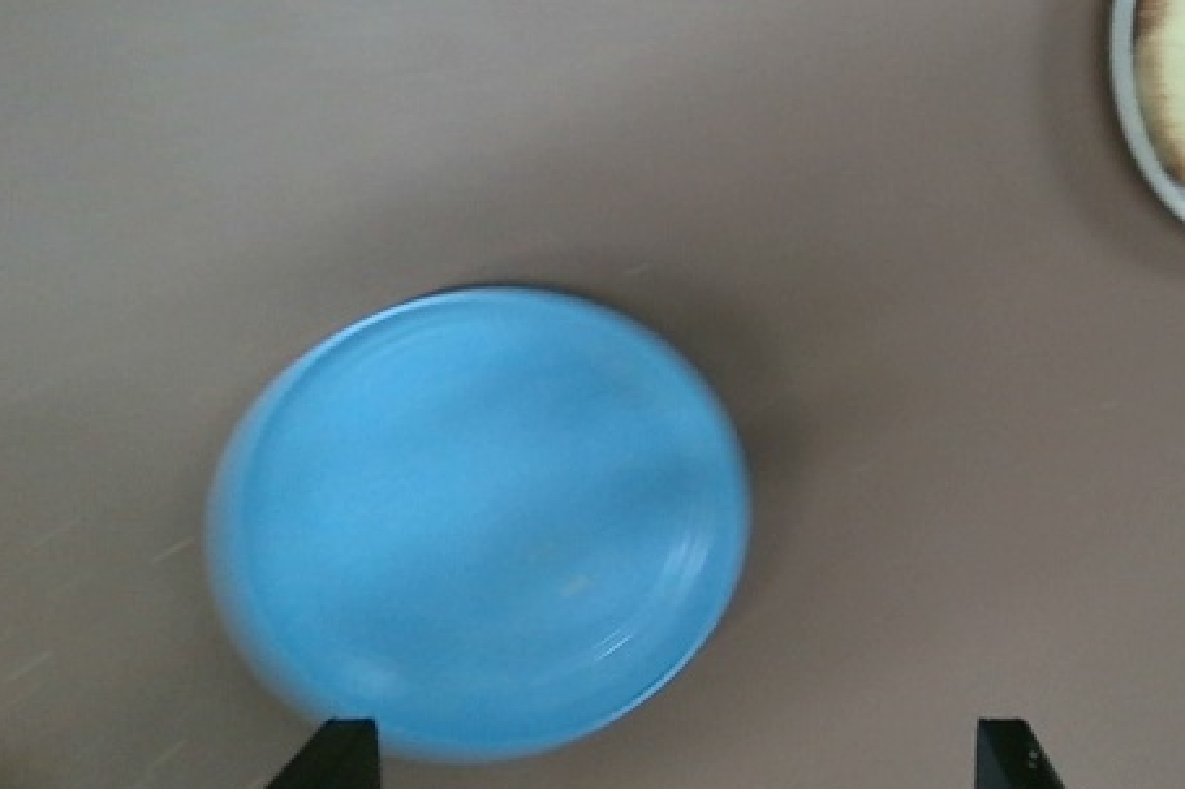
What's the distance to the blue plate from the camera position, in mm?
410 millimetres

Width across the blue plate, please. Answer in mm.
220 millimetres

